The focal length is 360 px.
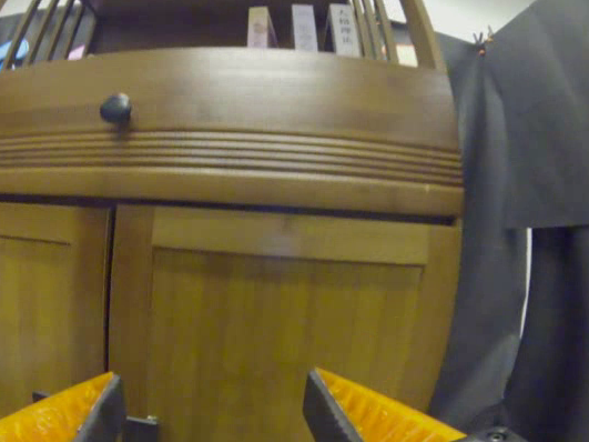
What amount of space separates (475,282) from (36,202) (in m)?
0.97

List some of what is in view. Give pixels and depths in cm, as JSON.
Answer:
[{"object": "shoe cabinet", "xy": [178, 272], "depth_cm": 23.5}, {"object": "drawer knob", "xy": [115, 108], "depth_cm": 21.5}]

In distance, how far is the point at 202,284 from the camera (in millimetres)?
237

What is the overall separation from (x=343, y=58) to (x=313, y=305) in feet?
0.71

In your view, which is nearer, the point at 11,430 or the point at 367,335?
the point at 11,430

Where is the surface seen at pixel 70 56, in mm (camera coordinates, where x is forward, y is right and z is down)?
(527, -415, -384)

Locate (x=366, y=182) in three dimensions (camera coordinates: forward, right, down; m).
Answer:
(0.244, 0.051, -0.030)

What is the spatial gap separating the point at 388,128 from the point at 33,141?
0.894ft

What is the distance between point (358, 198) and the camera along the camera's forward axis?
0.795 feet

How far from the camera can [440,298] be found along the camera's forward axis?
254mm

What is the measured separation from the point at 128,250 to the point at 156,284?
3.5 cm

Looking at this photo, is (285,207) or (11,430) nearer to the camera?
(11,430)

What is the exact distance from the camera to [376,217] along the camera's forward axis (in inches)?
9.87

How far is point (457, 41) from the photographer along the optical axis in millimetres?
976

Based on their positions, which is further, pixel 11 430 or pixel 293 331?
pixel 293 331

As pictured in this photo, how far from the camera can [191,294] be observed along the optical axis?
0.24 meters

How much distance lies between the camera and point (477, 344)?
2.792 ft

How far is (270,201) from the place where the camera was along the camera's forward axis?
0.24 meters
